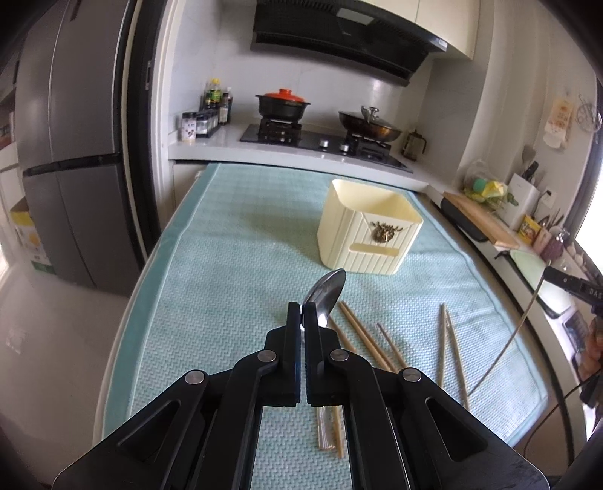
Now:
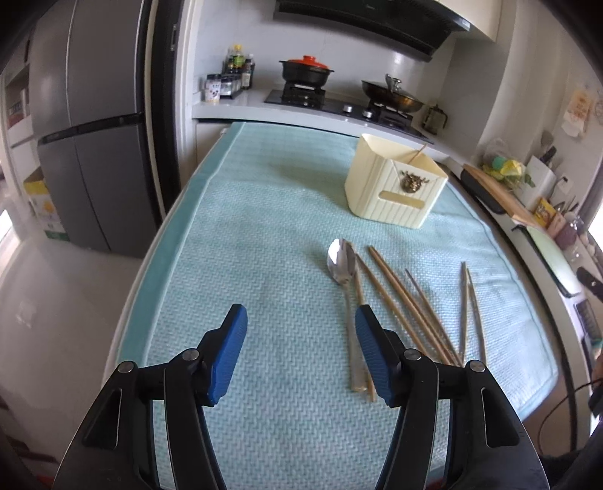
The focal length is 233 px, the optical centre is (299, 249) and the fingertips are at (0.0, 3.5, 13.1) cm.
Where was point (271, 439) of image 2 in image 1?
out of view
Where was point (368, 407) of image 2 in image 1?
[336, 463]
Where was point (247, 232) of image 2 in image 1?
[216, 295]
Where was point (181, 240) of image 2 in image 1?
[154, 303]
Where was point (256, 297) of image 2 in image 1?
[226, 364]
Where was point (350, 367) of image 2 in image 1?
[318, 427]
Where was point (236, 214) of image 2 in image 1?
[206, 274]
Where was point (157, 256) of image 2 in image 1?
[132, 319]
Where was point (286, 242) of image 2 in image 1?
[256, 305]
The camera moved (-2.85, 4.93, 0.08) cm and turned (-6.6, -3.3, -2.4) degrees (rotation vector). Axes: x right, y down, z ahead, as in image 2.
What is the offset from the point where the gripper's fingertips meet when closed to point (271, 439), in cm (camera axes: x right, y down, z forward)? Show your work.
Same point in image 1: out of view, so can't triangulate
Depth by eye ≈ 15.6 cm
Right of the camera ≈ -2.5 cm
Down from the camera ≈ 17.0 cm
From the fingertips = (right, down, depth) - fingertips = (-2.5, 17.0, 15.6) - (0.0, 3.5, 13.1) = (-2.5, 13.5, 2.5) cm
Between the fingers? no
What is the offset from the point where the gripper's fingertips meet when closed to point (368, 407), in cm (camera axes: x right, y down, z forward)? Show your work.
Same point in image 1: (336, 463)
Lens distortion: too large to triangulate
Depth by eye ≈ 18.9 cm
Right of the camera ≈ 6.9 cm
Down from the camera ≈ 15.9 cm
From the fingertips = (right, down, depth) - fingertips = (6.9, 15.9, 18.9) - (0.0, 3.5, 13.1) = (6.9, 12.4, 5.8) cm
Between the fingers? no
